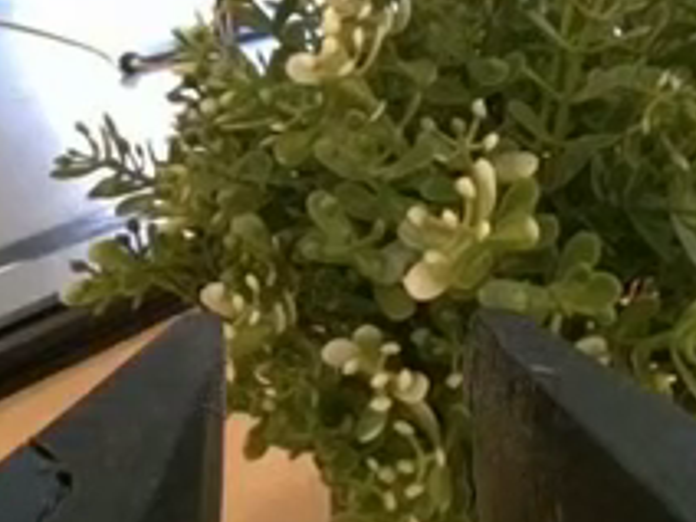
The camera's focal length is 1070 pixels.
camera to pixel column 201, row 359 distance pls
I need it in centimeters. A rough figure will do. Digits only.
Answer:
9
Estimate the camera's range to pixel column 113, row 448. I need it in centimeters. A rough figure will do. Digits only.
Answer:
7
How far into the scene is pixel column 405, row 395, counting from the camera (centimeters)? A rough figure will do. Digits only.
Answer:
18
